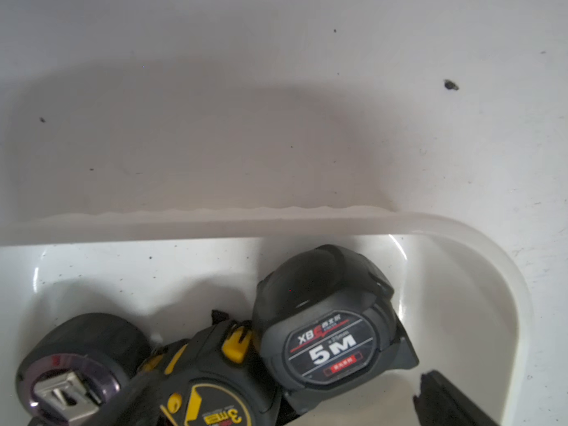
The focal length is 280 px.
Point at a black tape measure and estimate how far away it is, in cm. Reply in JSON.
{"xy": [331, 338], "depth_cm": 12.1}
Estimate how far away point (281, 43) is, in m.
0.132
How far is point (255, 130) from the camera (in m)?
0.142
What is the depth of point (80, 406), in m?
0.135
